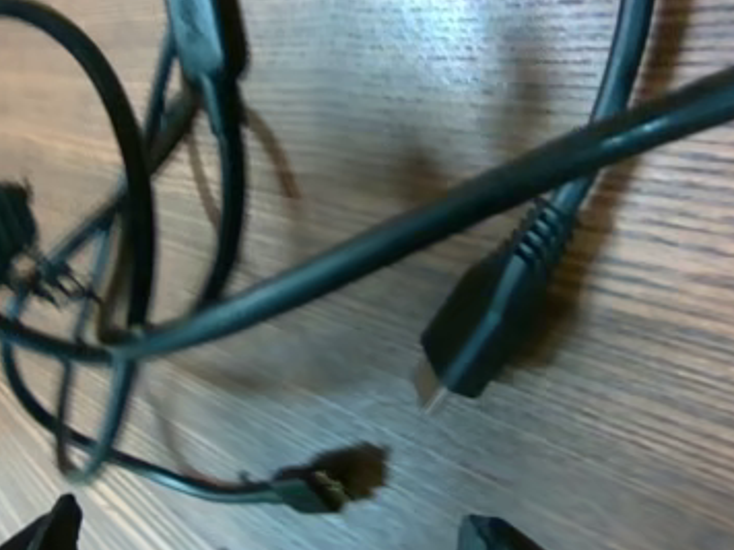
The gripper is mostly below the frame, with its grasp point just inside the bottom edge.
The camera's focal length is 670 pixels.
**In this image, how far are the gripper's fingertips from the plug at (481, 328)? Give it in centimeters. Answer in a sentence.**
Measured from the fingertips, the plug at (481, 328) is 7 centimetres away.

